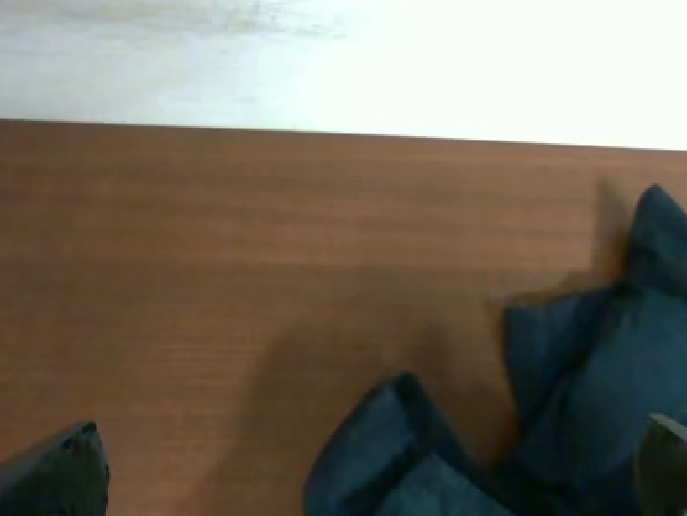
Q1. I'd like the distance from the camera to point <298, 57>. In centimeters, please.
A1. 46.9

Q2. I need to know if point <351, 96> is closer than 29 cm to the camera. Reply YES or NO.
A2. NO.

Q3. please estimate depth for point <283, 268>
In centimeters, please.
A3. 47.6

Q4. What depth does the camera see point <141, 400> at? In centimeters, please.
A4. 41.6

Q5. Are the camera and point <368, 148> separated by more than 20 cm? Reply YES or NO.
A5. YES.

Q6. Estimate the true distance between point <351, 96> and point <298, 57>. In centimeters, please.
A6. 6.4

